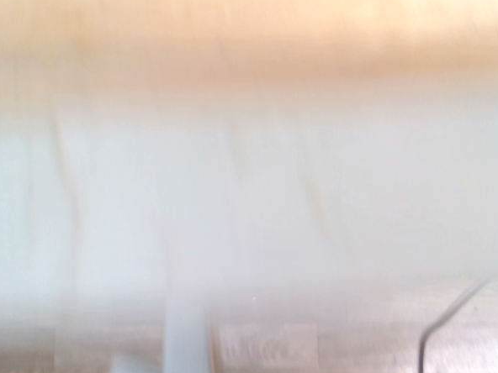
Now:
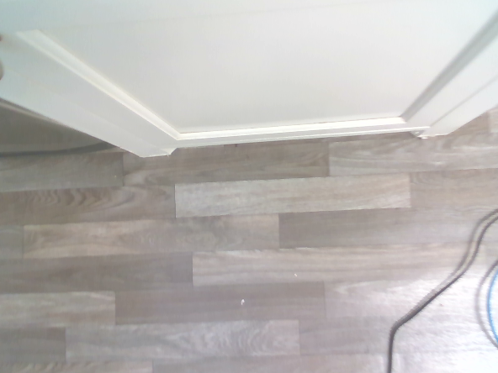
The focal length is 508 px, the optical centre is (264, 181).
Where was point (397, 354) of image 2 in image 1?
[429, 369]
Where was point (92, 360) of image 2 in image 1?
[84, 368]
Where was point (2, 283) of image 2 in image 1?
out of view
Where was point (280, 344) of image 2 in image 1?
[296, 352]
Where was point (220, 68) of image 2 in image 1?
out of view
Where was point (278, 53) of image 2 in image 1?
out of view
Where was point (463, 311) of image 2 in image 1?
out of view
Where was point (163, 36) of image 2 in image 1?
out of view
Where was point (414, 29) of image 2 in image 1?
out of view
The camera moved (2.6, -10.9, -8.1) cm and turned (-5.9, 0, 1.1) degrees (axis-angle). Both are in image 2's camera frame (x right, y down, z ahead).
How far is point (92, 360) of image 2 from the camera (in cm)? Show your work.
Same point in image 1: (84, 368)
Lens distortion: small
Corrected for the turn = (84, 368) rotated by (5.9, 0, -1.1) degrees = (93, 314)
Parallax in y = 314 − 360 = -46 px
Pixels from centre = 314 − 181 = 133 px
Depth = (focal length × move down − pixels from centre × move ahead) / parallax = (508 × (-10.9) − 133 × (-8.1)) / (-46) = (-5537.2 − (-1077.3)) / (-46) = -4459.9 / (-46) = 97.0 cm
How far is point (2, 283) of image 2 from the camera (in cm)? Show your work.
Same point in image 1: out of view, so can't triangulate
Estimated depth ≈ 98.1 cm
